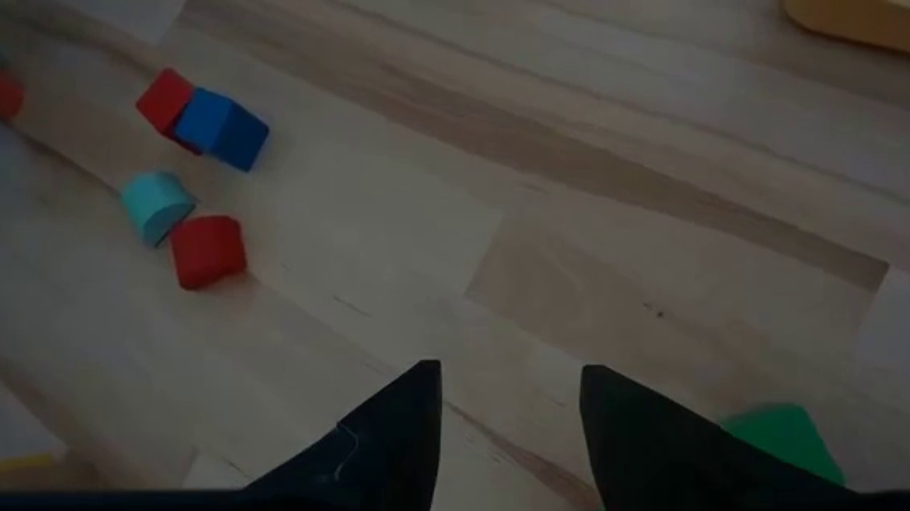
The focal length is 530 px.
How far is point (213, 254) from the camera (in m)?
0.278
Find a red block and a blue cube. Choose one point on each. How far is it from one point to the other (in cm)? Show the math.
Red block: pixel (208, 246), depth ≈ 27.8 cm
Blue cube: pixel (217, 127), depth ≈ 27.7 cm
Difference across the image ≈ 6.3 cm
Depth difference = 27.8 - 27.7 = 0.1 cm
Straight-line distance = √(difference across the image² + depth difference²) = √(6.3² + 0.1²) = 6.3 cm
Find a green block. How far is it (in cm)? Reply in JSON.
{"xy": [775, 428], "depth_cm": 18.2}
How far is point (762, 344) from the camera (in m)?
0.214
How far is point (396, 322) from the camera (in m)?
0.260
